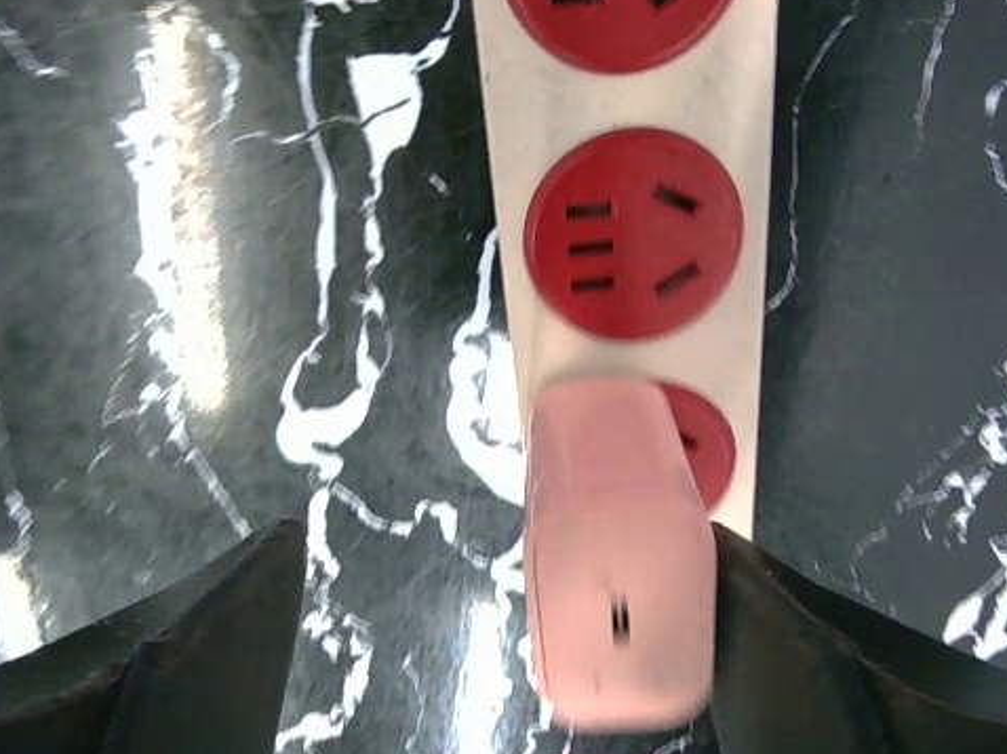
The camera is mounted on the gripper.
Question: If arms enter from the left and right edges of the photo and the nearer arm always does the grasp, should the left arm take the white power strip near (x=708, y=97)? Format: JSON
Answer: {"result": "no"}

Question: Where would the white power strip land, bottom or top, once the image is given a quarter-turn counterclockwise? Format: JSON
Answer: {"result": "top"}

